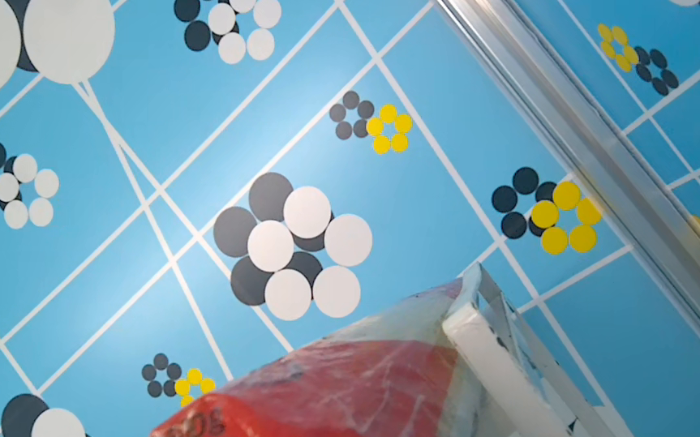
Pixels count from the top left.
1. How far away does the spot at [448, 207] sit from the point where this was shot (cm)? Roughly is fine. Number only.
45
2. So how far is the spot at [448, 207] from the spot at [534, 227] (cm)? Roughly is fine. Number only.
7
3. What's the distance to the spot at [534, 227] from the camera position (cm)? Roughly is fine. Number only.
43
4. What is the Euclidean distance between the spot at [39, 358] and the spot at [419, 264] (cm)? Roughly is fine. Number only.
37
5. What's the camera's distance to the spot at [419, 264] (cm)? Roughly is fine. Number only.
45
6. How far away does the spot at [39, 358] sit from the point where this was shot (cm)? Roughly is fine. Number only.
51
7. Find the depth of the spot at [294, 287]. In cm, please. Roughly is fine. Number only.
47
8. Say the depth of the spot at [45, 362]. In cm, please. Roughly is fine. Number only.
51
